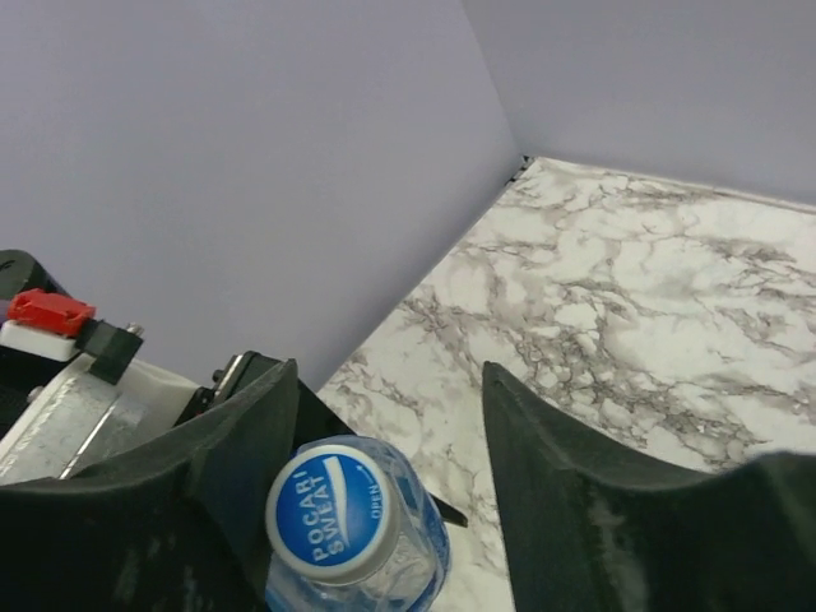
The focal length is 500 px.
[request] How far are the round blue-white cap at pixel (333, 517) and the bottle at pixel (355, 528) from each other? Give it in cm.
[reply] Estimated: 0.5 cm.
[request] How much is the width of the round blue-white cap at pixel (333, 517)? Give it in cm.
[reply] Something like 2.8 cm.
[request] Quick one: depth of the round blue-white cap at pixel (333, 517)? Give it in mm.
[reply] I'd estimate 110 mm.
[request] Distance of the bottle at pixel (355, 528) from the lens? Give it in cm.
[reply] The depth is 10.9 cm.
